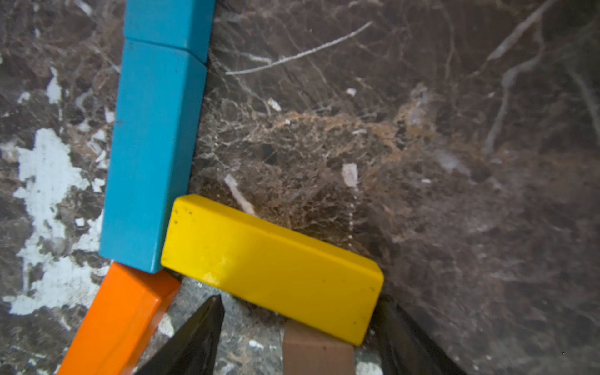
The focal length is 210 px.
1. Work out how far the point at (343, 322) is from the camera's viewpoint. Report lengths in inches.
3.3in.
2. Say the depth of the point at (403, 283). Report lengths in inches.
3.8in.
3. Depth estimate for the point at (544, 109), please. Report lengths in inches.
3.3in.
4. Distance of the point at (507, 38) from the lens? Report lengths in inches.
3.2in.
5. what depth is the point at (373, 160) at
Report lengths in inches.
3.6in.
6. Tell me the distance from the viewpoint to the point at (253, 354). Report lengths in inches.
4.2in.
